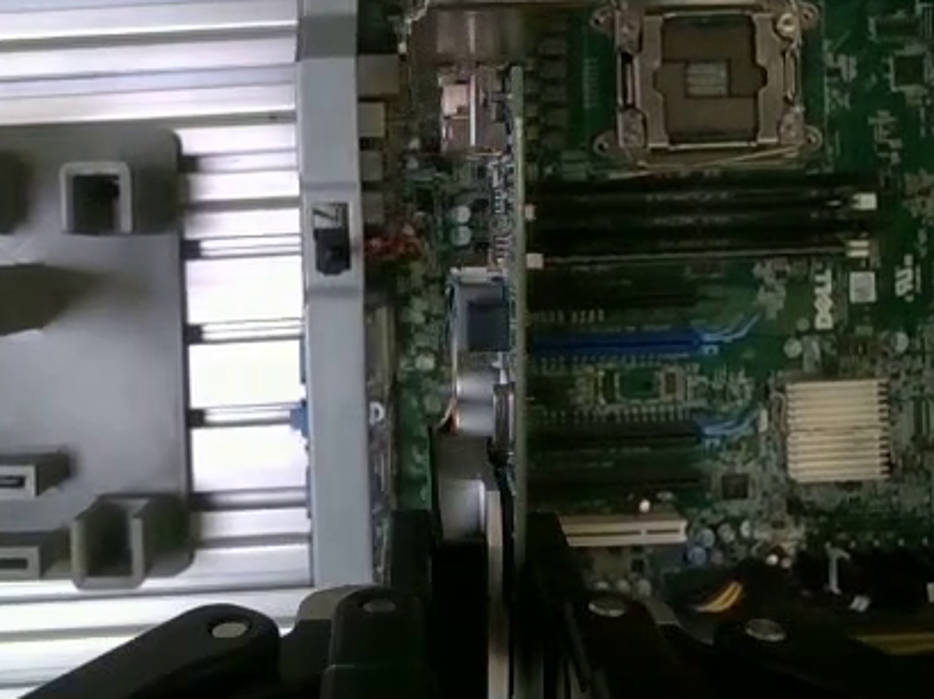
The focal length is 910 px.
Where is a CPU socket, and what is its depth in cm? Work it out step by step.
Position in the image: (706, 60)
Edges: (620, 75), (800, 75)
Apparent size = 800 − 620 = 180 px
Real size ≈ 8.0 cm
Distance = focal length × real size ÷ apparent size = 910 × 8.0 ÷ 180 = 40.4 cm
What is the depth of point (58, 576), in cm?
40.4
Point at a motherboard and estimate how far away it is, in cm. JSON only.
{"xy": [745, 167], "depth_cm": 39.8}
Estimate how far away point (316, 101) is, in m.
0.248
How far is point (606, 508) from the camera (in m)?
0.398
